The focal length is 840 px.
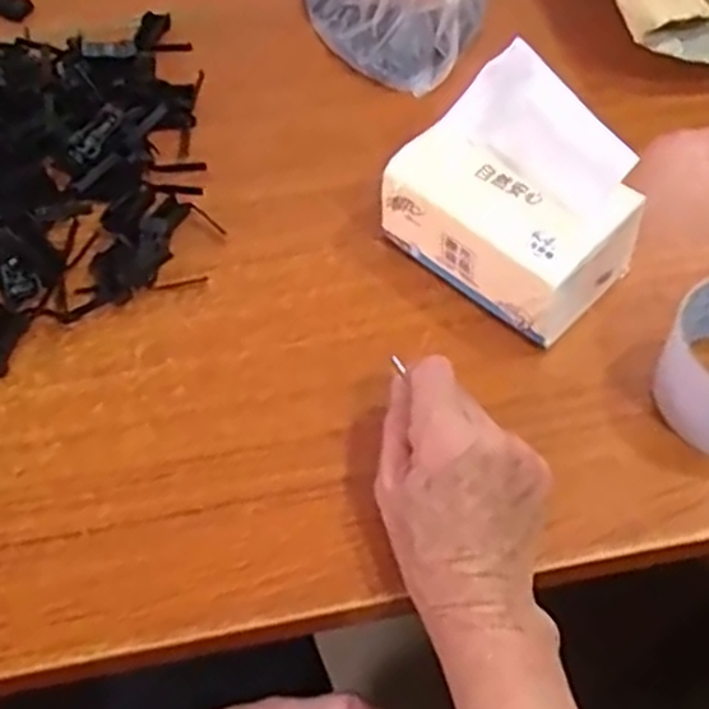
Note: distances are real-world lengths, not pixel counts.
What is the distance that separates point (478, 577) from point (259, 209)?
29.4cm

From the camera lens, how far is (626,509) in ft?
1.485

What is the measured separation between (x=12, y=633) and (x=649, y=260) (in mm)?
417

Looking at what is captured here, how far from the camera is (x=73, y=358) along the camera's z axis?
0.515m

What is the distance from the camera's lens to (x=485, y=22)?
64.5 centimetres

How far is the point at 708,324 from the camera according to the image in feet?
1.587

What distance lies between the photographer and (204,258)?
548mm

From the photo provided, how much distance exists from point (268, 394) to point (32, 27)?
425 millimetres

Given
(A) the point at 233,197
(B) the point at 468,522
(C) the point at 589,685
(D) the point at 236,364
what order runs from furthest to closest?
(C) the point at 589,685 > (A) the point at 233,197 > (D) the point at 236,364 > (B) the point at 468,522

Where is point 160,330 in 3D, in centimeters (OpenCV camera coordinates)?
(-12.1, -1.6, 52.5)

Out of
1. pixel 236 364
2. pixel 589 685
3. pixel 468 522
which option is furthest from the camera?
pixel 589 685

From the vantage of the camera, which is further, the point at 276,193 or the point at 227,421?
the point at 276,193

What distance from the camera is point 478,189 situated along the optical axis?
477mm

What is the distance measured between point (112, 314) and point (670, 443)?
33.8 centimetres

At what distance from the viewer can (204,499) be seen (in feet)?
1.534

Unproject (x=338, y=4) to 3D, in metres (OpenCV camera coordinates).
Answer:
(-0.013, -0.279, 0.646)

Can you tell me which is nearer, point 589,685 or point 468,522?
point 468,522

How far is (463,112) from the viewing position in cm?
49.2

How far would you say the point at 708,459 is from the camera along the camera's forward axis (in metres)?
0.468

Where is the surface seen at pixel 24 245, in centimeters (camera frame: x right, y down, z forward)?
(-20.2, -6.7, 51.1)

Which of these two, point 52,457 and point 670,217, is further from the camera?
point 670,217

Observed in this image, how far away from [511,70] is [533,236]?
0.096 m

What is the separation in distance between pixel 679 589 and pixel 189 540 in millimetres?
620
